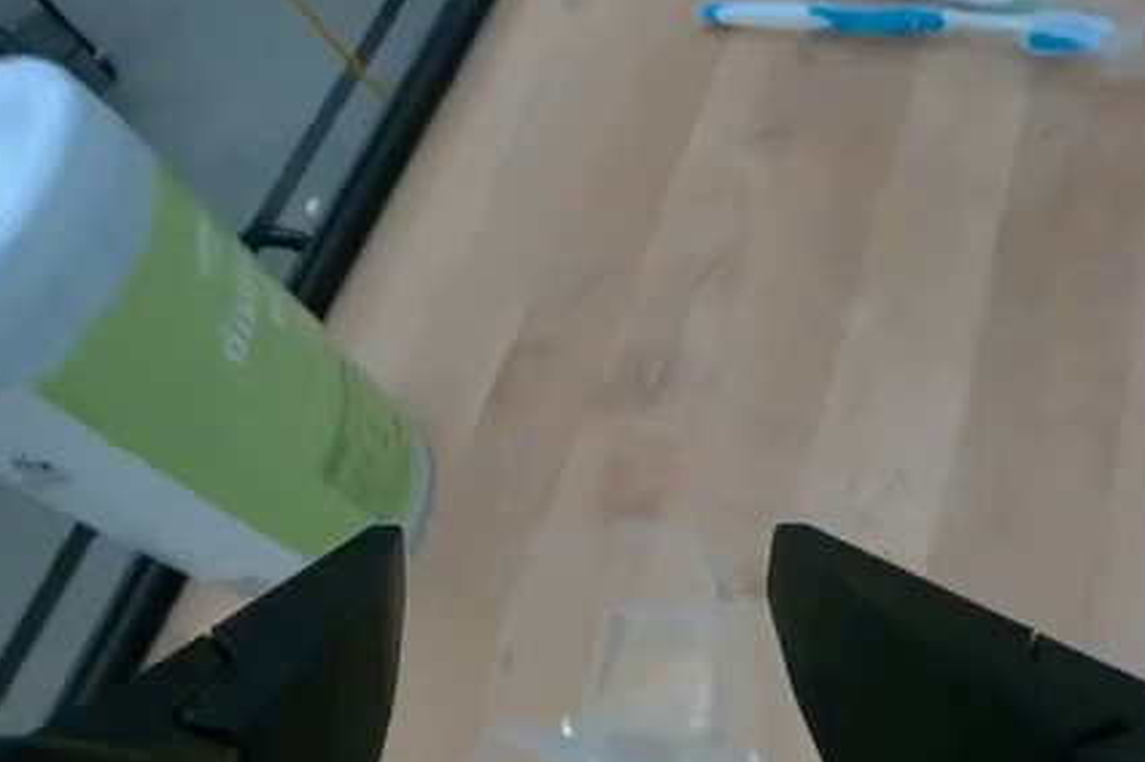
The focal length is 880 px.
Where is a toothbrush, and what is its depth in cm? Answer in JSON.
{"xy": [1054, 30], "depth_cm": 35.8}
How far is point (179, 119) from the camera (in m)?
2.297
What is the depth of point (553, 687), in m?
0.318
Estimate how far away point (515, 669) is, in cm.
32.7
